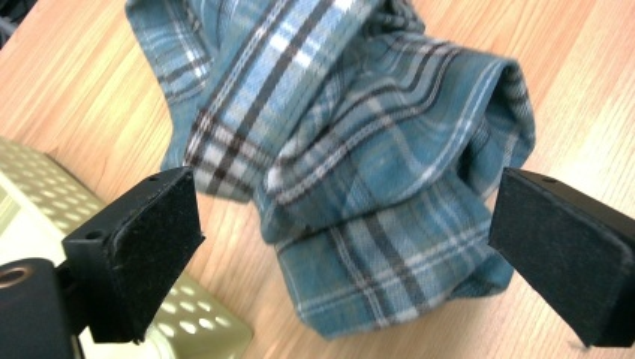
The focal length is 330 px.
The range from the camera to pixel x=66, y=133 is 11.6 in.
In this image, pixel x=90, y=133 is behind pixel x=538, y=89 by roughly 4.0 in.
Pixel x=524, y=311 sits 6.3 in from the camera.
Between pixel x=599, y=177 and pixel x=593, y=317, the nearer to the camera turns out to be pixel x=593, y=317.
